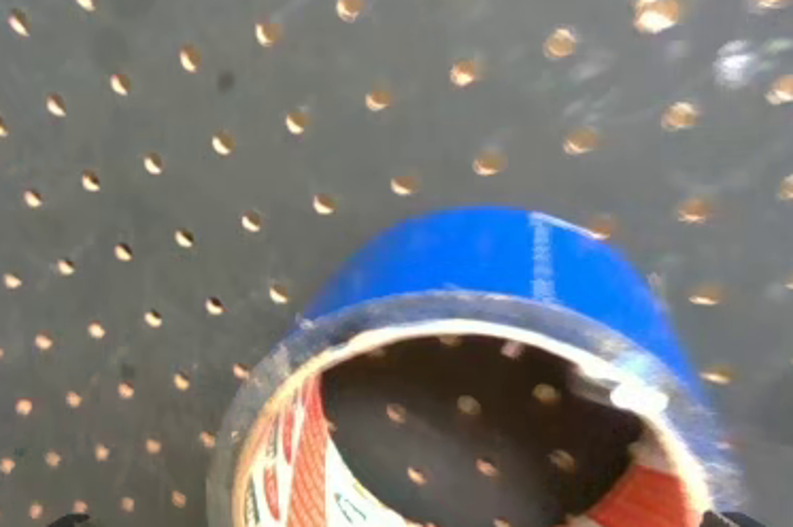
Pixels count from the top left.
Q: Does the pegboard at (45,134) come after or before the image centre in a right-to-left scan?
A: After.
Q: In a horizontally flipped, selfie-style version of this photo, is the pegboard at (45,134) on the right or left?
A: Right.
